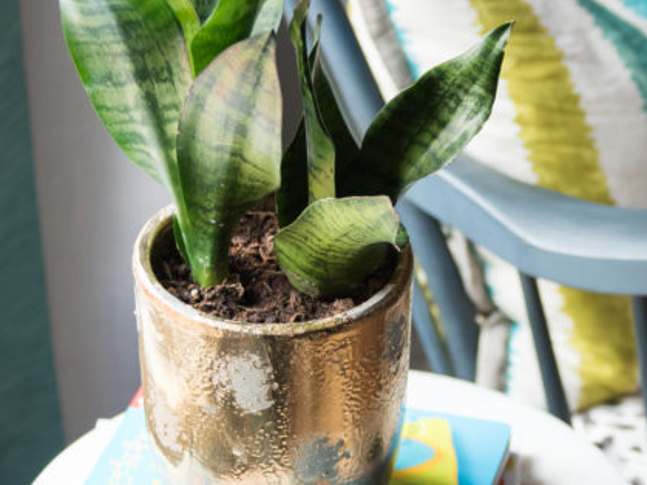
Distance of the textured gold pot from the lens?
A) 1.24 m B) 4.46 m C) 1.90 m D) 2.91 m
A

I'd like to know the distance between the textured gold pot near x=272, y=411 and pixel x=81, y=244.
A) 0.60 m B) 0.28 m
A

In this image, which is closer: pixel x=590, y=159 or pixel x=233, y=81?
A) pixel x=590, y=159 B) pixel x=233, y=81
B

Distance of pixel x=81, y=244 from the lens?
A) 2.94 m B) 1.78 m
B

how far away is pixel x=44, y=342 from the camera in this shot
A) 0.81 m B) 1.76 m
B

